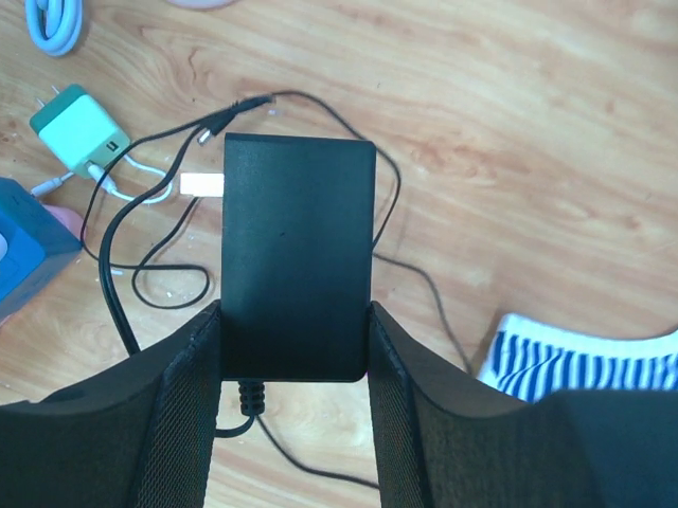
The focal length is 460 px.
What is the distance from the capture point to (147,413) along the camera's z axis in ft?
0.24

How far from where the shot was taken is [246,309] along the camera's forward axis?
0.13m

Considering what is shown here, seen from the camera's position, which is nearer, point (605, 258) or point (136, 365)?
point (136, 365)

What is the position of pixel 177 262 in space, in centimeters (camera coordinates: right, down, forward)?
(-10.8, 0.6, 29.8)

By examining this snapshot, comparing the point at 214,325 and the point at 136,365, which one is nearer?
the point at 136,365

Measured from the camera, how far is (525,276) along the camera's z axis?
1.039 ft

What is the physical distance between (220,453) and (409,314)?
15.3 cm

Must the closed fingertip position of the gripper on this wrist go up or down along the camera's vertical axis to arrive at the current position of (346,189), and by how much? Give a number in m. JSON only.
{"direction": "up", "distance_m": 0.037}

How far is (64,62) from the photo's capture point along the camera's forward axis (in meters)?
0.30

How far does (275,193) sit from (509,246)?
0.760 ft

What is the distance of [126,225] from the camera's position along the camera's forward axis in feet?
0.97

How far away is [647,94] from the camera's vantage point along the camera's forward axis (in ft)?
1.10

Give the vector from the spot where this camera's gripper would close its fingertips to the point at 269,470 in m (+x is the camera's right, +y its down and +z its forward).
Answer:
(-0.031, 0.121, 0.143)

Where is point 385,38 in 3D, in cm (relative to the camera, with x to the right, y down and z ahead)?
(3.2, -15.3, 32.3)

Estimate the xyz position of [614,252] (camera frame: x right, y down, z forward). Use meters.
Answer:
(0.190, -0.001, 0.324)

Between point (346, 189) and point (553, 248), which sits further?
point (553, 248)

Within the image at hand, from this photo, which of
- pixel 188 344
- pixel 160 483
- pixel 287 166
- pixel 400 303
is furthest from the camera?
pixel 400 303

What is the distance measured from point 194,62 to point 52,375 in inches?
9.06

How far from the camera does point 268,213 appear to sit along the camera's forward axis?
0.13m

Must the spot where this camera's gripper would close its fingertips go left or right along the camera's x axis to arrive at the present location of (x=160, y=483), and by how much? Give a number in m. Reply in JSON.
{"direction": "left", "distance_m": 0.018}

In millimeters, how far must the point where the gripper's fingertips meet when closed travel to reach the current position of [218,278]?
165

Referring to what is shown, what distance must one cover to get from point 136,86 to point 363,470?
30.0 cm

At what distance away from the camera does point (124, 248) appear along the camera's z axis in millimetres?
296

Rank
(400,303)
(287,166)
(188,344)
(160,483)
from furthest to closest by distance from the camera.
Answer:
1. (400,303)
2. (287,166)
3. (188,344)
4. (160,483)

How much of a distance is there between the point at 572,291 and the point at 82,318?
0.33 metres

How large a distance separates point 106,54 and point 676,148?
40.7 cm

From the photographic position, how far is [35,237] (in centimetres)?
21.3
